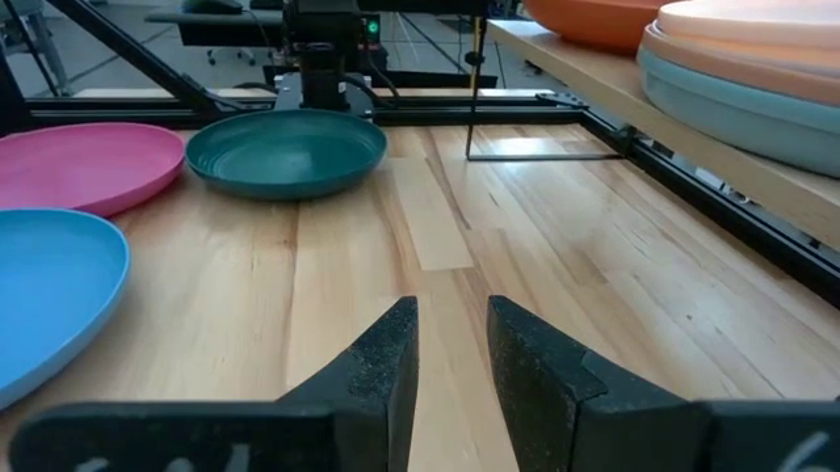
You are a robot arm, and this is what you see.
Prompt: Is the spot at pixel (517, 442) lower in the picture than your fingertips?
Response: yes

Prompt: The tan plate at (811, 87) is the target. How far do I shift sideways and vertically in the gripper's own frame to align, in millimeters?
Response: 105 to the right; 54 up

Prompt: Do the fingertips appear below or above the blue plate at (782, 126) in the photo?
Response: below

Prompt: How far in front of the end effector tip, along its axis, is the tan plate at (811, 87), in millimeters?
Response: 36

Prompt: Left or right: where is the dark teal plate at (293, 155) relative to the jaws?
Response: left

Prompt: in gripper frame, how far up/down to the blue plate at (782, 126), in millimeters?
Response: 42 up

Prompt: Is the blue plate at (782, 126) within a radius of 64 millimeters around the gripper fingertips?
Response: no

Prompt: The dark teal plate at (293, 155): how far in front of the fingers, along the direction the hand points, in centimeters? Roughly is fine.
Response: 37

